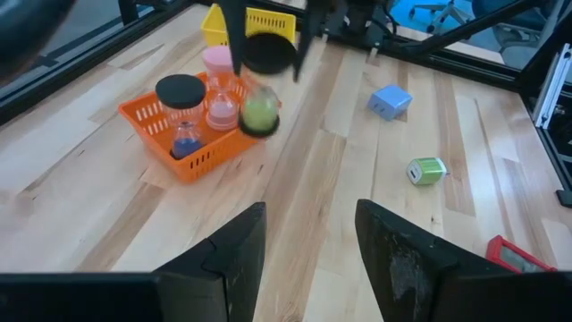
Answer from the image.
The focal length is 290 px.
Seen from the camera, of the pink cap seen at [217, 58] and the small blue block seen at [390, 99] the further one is the small blue block.
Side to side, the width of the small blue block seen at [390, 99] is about 2.2 inches.
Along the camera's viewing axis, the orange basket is 12.9 inches out.
